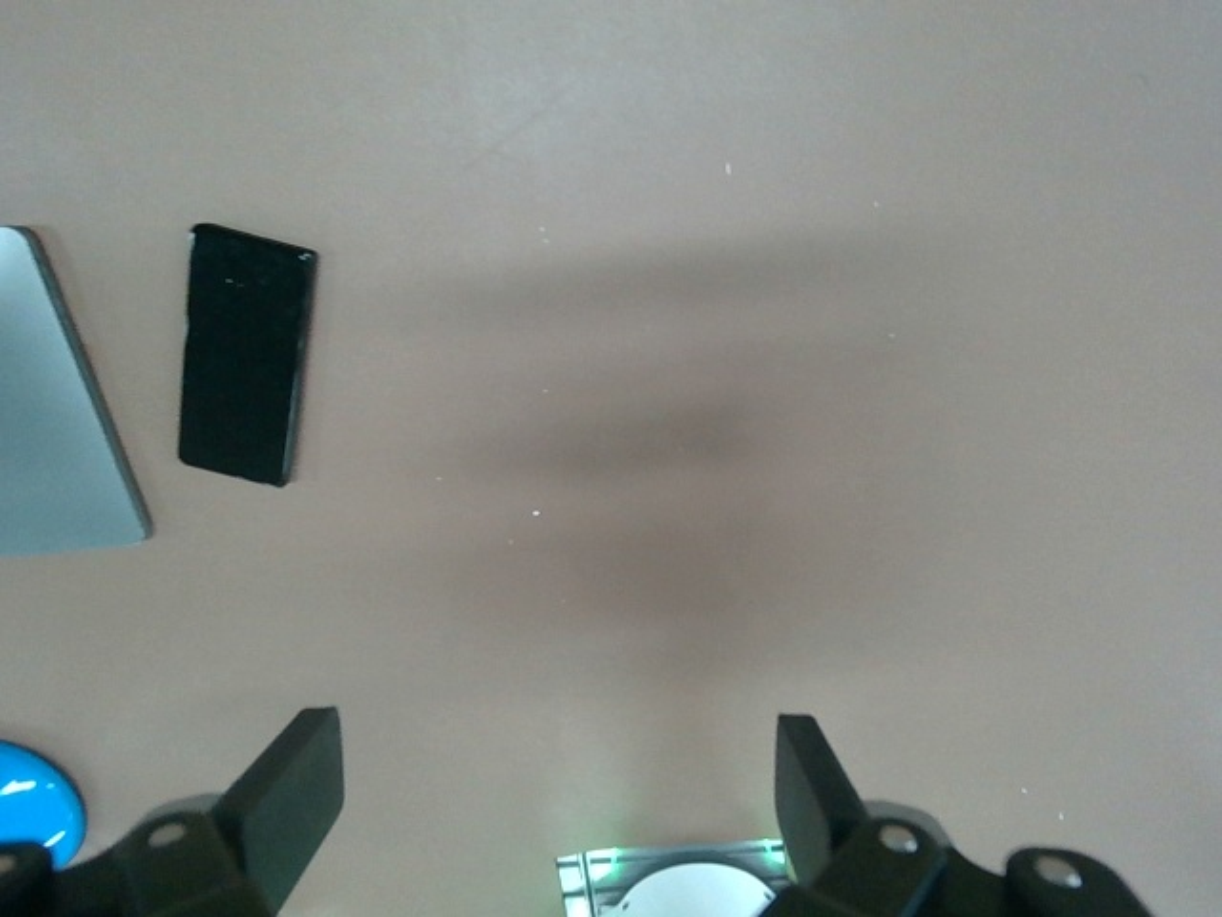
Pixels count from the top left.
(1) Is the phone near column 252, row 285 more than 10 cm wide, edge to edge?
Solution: No
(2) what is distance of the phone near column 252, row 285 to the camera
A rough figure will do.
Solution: 44 cm
